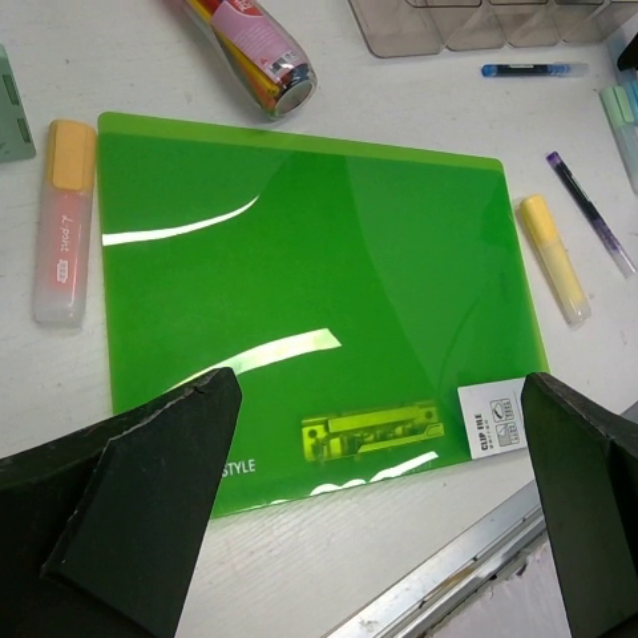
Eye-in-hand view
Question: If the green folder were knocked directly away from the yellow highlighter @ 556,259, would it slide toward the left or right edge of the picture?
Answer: left

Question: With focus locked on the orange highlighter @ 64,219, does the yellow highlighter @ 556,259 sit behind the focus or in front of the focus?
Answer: behind the focus

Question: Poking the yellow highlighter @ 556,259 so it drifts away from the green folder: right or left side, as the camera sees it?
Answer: left

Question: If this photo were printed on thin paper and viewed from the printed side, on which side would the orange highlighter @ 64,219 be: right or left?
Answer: left

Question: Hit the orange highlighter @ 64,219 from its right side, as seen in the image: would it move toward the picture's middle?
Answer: no

